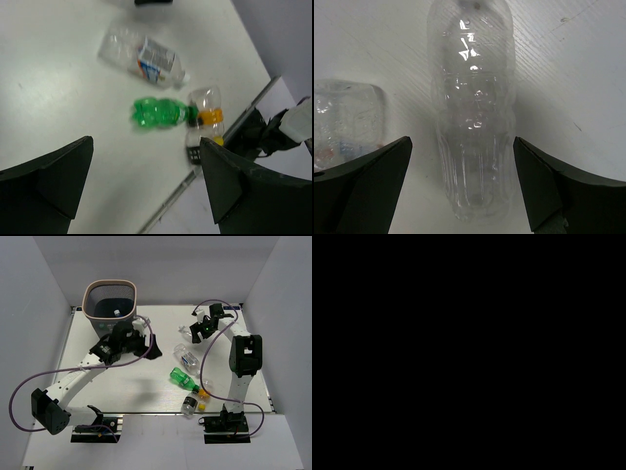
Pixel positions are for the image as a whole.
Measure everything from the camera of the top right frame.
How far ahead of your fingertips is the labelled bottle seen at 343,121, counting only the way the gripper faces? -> 0.048m
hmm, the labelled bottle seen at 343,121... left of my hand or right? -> left
